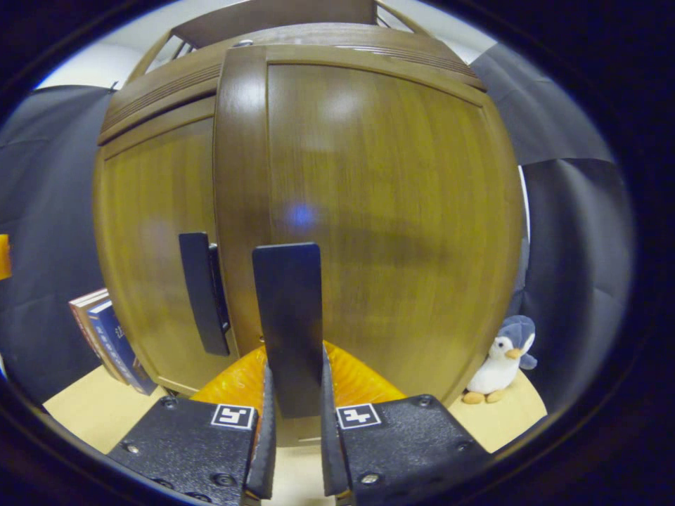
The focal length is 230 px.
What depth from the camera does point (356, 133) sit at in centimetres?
13.5

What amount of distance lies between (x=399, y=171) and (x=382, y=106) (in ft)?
0.192

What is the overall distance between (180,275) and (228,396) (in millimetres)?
195

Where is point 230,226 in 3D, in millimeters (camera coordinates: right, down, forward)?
(-68, -20, 133)

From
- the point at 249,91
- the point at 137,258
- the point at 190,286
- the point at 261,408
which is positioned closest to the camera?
the point at 261,408

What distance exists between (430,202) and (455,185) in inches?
1.04

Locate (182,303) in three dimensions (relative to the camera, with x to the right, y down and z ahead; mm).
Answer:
(-183, 69, 217)

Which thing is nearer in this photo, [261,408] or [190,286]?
[261,408]

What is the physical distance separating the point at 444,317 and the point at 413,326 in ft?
0.094

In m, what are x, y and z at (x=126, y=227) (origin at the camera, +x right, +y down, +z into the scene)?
(-0.265, -0.041, 0.193)

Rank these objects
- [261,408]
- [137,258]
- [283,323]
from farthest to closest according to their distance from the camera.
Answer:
[137,258] → [283,323] → [261,408]

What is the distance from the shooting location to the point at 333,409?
6.6cm

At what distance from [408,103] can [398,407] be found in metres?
0.199

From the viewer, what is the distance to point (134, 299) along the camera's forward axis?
21.9 cm

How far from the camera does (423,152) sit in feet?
0.443

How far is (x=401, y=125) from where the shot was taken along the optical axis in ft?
0.429

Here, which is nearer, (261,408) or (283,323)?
(261,408)

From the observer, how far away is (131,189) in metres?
0.180

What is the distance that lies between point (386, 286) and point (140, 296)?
12.34 inches

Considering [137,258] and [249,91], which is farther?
[137,258]

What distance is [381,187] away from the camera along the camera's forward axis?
0.467 ft

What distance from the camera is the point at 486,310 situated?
0.543ft

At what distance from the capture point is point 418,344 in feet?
0.572
